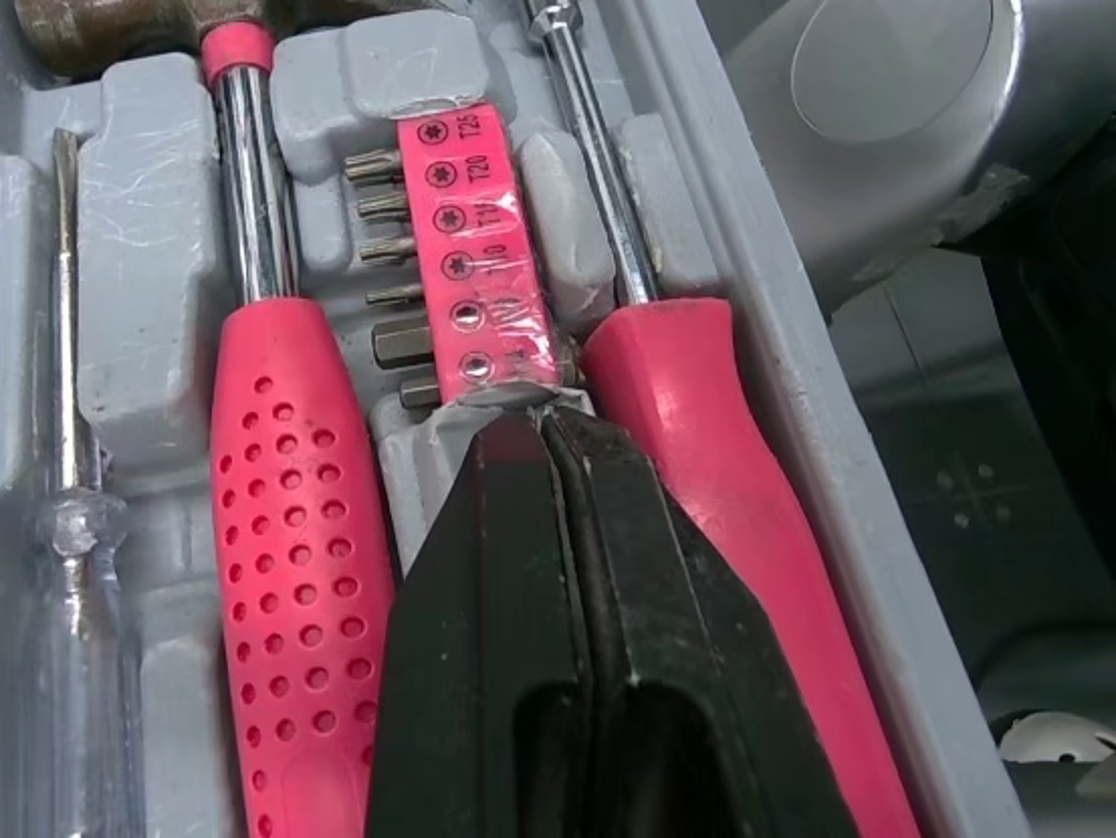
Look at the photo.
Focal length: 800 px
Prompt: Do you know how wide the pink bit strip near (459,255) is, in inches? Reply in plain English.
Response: The pink bit strip near (459,255) is roughly 0.6 in across.

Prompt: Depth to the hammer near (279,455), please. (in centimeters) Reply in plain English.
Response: The range from the camera to the hammer near (279,455) is 9.9 cm.

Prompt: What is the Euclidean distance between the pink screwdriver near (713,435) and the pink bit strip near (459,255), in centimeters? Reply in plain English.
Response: The distance from the pink screwdriver near (713,435) to the pink bit strip near (459,255) is 4.1 cm.

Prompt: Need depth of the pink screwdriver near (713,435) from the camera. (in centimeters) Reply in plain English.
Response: The camera sees the pink screwdriver near (713,435) at a depth of 9.8 cm.

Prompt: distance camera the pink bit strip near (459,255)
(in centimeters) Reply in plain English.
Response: Along the camera's viewing axis, the pink bit strip near (459,255) is 11.0 cm out.

